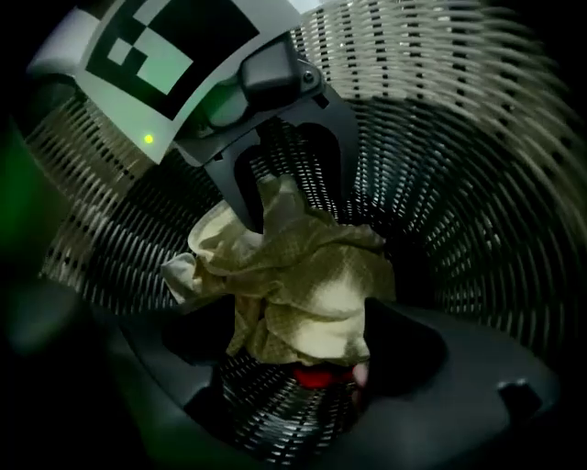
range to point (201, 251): 15 centimetres
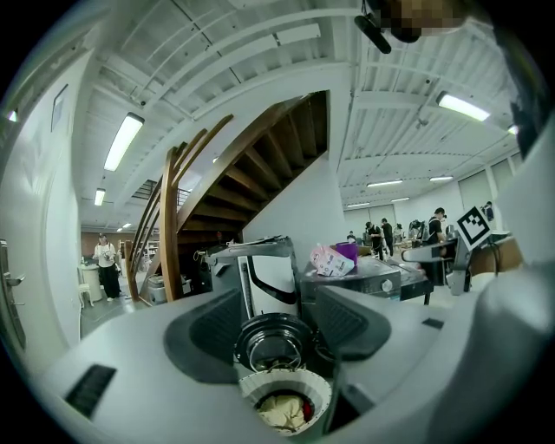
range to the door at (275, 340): 54 centimetres
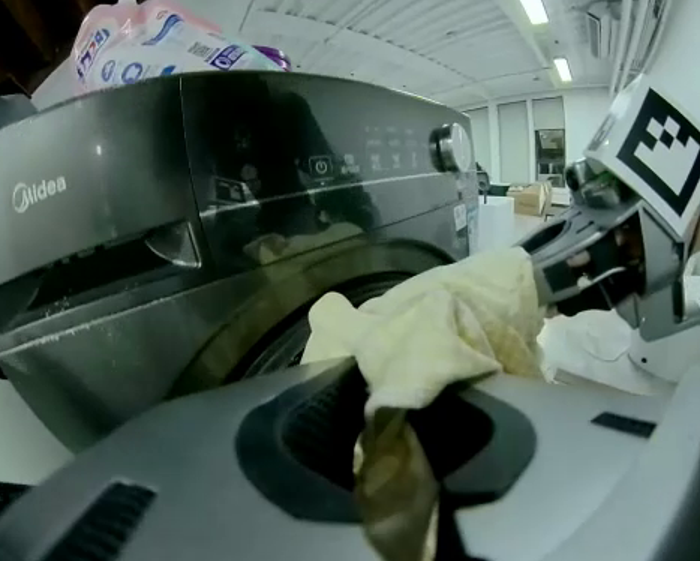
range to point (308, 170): 14 centimetres
